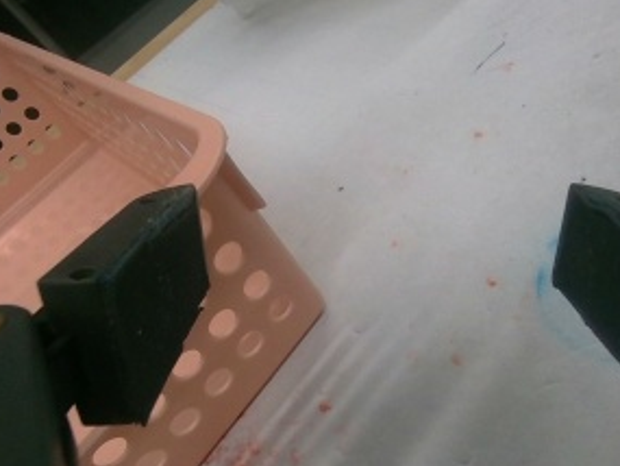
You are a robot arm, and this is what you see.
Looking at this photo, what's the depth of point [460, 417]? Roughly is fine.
Roughly 5 inches.
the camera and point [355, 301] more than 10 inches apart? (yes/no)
no
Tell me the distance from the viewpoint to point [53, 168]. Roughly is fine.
I'd estimate 14 inches.
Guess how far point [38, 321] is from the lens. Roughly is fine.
Approximately 3 inches.
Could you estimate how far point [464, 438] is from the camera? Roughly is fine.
Looks like 5 inches.
